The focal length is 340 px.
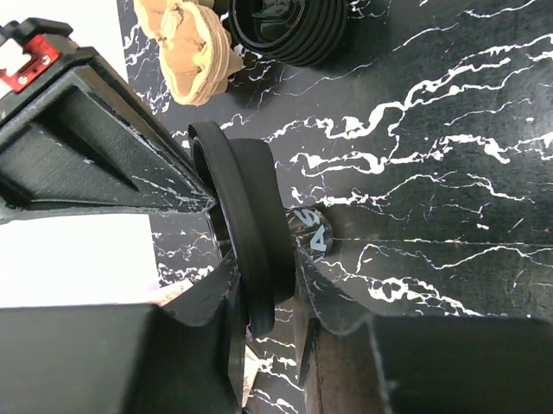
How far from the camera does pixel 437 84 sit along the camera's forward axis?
0.927ft

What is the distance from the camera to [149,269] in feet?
2.31

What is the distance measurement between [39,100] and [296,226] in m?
0.23

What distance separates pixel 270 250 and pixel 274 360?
42.4 centimetres

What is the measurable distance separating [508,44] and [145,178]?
27.1 cm

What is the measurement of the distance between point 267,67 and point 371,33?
0.461 feet

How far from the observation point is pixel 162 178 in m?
0.14

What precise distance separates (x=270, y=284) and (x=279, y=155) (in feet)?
1.08

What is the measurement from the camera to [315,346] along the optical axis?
66mm

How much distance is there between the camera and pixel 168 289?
1.918ft

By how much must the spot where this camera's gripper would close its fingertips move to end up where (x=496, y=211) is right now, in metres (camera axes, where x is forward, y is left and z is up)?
(0.116, -0.176, 0.018)

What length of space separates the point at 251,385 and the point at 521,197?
456 mm

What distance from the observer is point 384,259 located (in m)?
0.34

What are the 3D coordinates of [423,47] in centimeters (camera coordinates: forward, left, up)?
(28.5, -12.5, 14.0)

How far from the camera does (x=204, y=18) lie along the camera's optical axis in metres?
0.39

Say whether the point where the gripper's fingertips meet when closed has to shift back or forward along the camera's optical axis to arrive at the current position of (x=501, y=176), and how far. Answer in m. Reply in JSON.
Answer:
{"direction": "forward", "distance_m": 0.111}

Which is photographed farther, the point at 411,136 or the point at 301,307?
the point at 411,136

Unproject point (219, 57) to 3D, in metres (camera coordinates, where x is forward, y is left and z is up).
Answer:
(0.391, 0.068, 0.179)

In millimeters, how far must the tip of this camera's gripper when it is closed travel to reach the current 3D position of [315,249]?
196

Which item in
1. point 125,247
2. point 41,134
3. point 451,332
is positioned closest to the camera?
point 451,332

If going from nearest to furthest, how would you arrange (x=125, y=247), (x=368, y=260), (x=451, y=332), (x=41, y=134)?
(x=451, y=332) < (x=41, y=134) < (x=368, y=260) < (x=125, y=247)

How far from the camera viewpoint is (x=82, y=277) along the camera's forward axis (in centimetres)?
61.1

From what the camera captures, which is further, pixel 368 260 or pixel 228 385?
pixel 368 260

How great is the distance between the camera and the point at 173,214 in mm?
628

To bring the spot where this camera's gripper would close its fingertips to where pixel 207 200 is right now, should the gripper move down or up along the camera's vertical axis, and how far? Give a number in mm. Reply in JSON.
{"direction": "up", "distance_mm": 24}

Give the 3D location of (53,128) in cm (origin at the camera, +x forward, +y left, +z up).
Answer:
(12.2, 8.2, 3.0)

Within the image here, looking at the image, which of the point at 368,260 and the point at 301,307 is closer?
the point at 301,307
